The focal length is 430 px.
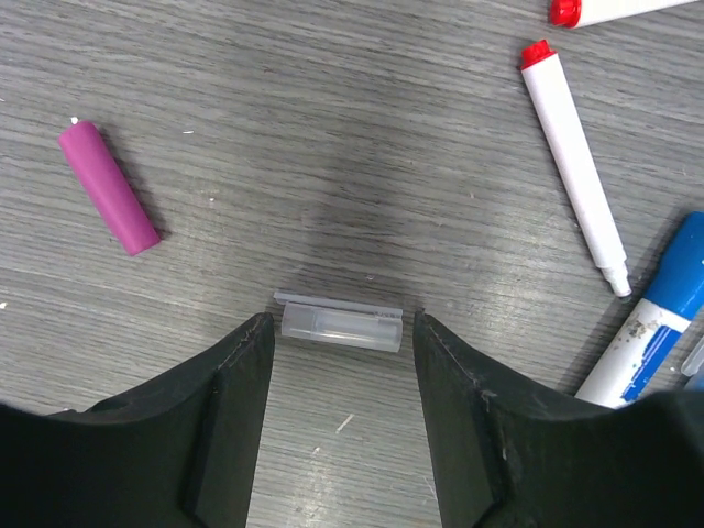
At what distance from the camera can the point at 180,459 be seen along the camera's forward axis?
0.225 feet

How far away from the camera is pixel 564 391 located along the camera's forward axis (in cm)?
15.5

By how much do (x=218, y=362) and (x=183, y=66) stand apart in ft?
0.30

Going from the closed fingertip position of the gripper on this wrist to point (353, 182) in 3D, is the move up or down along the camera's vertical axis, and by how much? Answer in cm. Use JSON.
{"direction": "up", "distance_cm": 4.6}

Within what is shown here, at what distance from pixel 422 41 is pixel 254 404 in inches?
4.52

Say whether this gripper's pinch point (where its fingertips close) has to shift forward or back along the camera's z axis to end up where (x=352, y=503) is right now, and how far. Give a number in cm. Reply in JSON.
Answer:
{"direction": "forward", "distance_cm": 2.3}

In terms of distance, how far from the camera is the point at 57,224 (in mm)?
145

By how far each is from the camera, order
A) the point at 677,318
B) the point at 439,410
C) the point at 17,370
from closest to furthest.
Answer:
the point at 439,410 < the point at 677,318 < the point at 17,370

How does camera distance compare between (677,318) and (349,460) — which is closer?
(677,318)

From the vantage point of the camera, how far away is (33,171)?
14.1 centimetres

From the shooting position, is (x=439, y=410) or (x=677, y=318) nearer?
(x=439, y=410)

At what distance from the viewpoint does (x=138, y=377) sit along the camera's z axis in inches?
6.29

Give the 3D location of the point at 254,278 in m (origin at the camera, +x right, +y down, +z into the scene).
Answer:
(-0.031, 0.003, 0.148)

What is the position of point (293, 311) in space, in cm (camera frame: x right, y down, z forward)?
(-1.8, 1.5, 14.9)

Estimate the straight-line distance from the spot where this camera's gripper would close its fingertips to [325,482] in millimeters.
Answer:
70

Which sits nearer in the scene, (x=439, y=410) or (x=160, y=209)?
(x=439, y=410)

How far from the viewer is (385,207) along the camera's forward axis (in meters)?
0.14

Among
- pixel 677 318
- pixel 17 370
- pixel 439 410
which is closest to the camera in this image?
pixel 439 410

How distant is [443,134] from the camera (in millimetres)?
133

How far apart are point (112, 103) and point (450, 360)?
126 millimetres

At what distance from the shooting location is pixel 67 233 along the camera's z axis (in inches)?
5.75

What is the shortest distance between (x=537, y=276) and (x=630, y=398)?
0.05 metres

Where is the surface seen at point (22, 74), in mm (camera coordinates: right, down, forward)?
(-100, -61, 133)

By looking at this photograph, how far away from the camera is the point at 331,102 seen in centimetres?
13.2

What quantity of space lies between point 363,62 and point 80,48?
86 millimetres

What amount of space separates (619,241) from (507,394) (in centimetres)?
8.6

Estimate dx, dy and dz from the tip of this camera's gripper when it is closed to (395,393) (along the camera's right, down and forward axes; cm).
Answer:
(2.0, 2.8, 0.9)
